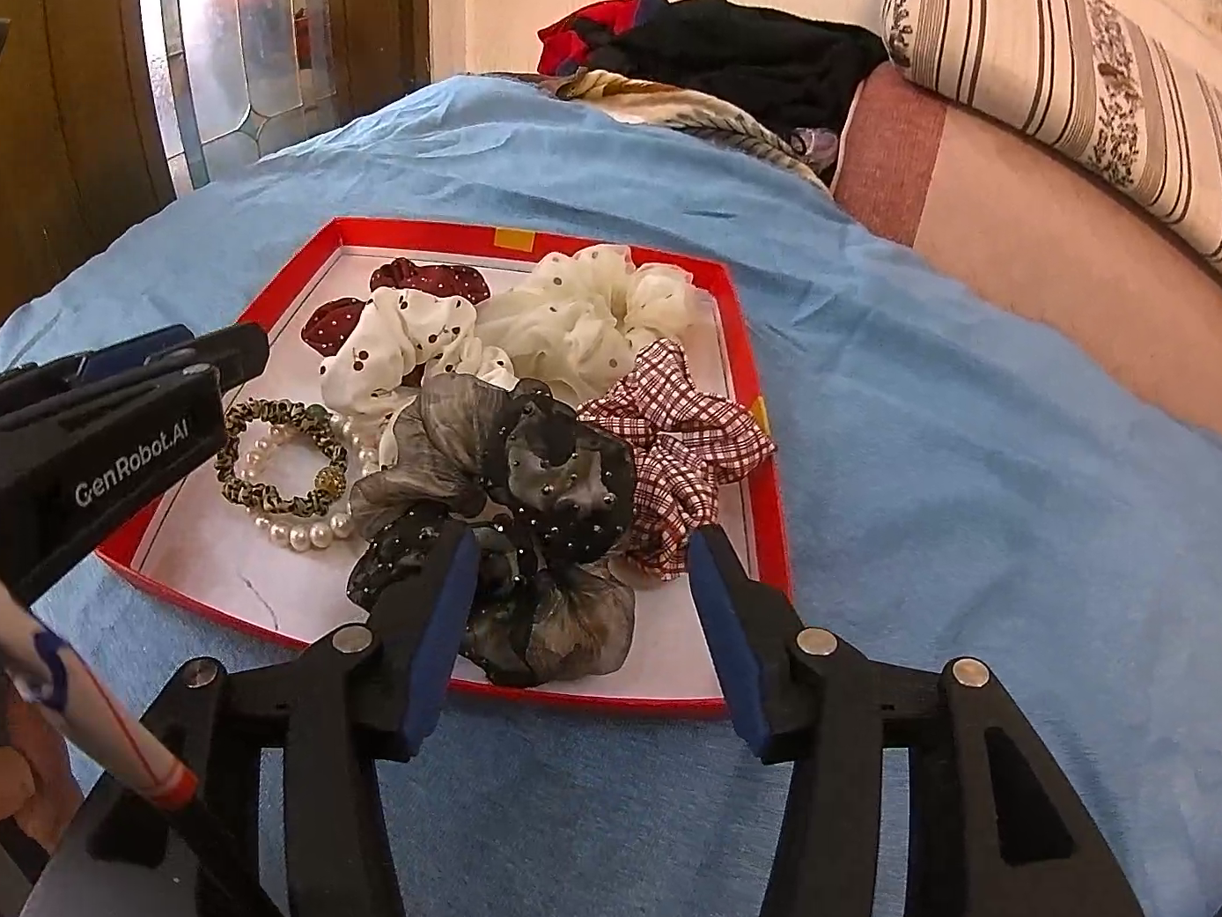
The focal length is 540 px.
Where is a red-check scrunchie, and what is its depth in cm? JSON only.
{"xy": [679, 456], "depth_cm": 20.3}
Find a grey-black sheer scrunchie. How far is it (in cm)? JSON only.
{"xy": [538, 483], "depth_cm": 15.6}
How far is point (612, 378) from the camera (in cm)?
24.7
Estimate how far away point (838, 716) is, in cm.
5.7
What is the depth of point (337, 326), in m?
0.233
